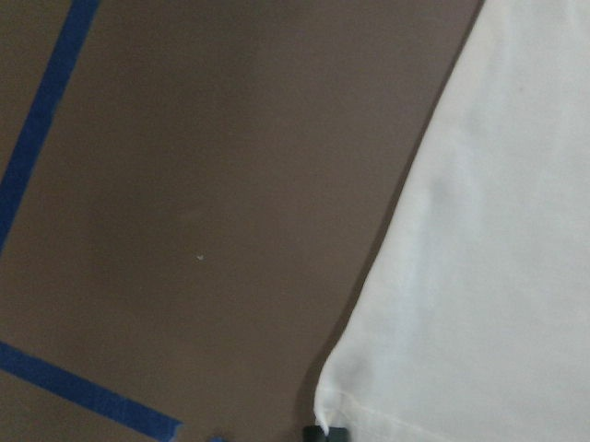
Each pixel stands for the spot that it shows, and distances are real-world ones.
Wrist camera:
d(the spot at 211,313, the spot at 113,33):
4.4 in
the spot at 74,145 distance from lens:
6.4 in
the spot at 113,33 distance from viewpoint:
6.3 in
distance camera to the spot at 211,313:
6.3 in
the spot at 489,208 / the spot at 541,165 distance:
0.9 in
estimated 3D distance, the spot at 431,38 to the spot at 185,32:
3.5 in
